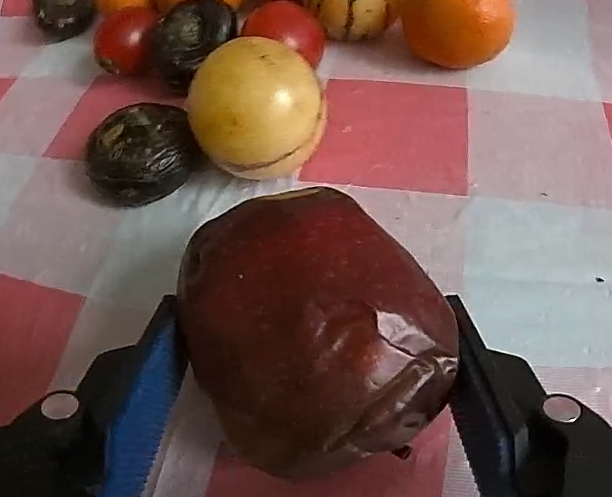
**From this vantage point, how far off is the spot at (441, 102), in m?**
~0.184m

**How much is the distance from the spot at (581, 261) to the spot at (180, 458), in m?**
~0.125m

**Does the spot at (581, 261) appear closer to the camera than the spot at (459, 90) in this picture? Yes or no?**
yes

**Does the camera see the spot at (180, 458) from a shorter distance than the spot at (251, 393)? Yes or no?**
no

